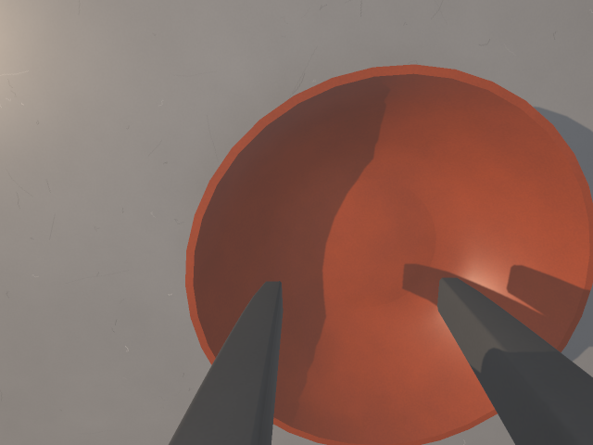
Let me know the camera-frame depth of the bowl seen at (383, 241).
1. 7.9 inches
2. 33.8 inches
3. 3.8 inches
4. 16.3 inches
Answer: 1.
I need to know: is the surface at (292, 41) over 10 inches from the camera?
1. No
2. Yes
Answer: 1.
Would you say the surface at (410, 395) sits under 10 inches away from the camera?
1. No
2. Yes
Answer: 2.
